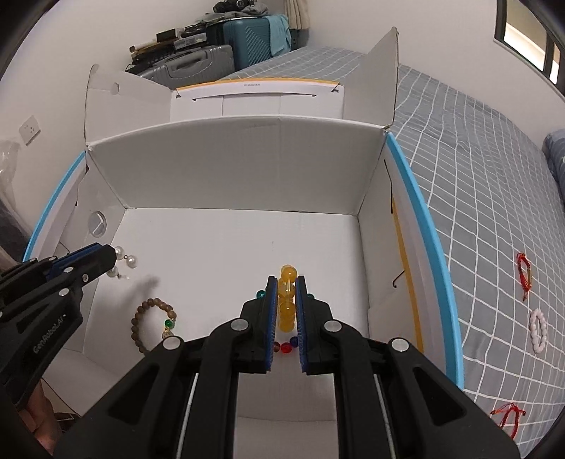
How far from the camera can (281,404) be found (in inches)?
5.50

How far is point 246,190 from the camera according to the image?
228 mm

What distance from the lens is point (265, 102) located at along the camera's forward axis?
1.140 ft

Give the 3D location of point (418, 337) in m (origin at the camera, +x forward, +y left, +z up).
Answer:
(0.097, -0.075, -0.062)

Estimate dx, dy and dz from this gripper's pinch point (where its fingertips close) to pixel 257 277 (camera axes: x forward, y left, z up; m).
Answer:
(0.078, 0.031, -0.010)

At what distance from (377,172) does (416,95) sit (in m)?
0.721

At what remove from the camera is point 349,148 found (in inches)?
6.97

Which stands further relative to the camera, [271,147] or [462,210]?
[462,210]

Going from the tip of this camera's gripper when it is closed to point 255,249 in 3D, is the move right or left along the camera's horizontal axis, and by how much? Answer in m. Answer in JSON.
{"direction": "left", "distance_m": 0.036}

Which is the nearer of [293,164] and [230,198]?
[293,164]

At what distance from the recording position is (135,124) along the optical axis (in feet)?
0.815

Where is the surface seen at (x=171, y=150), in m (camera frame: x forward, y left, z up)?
(0.183, 0.117, 0.079)

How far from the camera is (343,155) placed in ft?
0.603

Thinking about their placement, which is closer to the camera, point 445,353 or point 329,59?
point 445,353

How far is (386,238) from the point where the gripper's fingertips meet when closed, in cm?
8.9

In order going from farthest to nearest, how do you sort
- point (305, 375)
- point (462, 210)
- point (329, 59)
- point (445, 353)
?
point (329, 59) > point (462, 210) > point (305, 375) > point (445, 353)

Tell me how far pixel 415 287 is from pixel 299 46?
1.340 metres

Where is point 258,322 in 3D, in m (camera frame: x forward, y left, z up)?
(0.083, 0.012, -0.038)

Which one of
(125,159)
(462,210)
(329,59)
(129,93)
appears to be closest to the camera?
(125,159)

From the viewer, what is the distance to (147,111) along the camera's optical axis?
0.274m

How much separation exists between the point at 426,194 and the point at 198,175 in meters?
0.316

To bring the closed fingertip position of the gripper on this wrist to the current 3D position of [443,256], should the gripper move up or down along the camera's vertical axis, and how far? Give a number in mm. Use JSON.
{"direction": "up", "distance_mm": 23}

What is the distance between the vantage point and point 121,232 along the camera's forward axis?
9.20 inches

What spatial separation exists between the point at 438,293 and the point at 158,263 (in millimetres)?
254

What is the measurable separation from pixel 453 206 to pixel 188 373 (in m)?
0.381

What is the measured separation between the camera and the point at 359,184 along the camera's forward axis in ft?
0.687

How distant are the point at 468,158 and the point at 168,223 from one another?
642 millimetres
